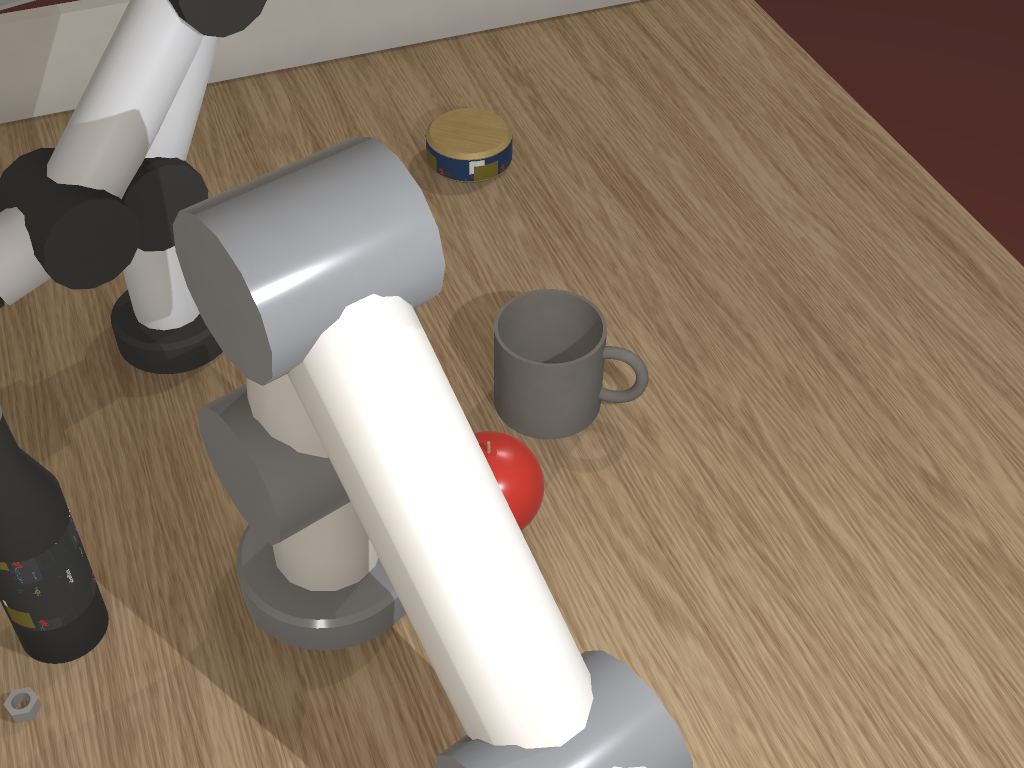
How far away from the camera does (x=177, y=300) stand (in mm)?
1036

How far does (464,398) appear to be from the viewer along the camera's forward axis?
104.9 centimetres

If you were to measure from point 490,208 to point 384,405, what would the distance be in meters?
0.603

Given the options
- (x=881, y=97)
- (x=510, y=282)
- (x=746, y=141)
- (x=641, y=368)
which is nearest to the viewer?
(x=641, y=368)

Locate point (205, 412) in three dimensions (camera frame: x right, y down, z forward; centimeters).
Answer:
(-18.8, 1.7, 78.6)

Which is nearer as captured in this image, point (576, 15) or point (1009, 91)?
point (576, 15)

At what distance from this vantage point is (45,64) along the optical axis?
1290 millimetres

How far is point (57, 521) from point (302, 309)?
0.893 feet

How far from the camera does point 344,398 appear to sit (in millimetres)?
651

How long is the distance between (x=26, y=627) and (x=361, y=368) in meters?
0.353

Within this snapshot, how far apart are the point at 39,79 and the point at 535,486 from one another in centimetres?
73.4

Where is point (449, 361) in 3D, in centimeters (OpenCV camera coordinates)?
(-5.3, -1.9, 107.9)

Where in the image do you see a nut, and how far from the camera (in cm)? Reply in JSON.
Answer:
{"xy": [19, 698], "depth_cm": 84.8}

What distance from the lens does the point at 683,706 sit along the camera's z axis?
0.853 m

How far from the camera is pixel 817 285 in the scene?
45.31 inches

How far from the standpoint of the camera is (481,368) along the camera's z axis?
1.074m

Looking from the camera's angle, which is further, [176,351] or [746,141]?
[746,141]

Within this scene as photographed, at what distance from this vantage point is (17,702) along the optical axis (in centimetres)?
84.8
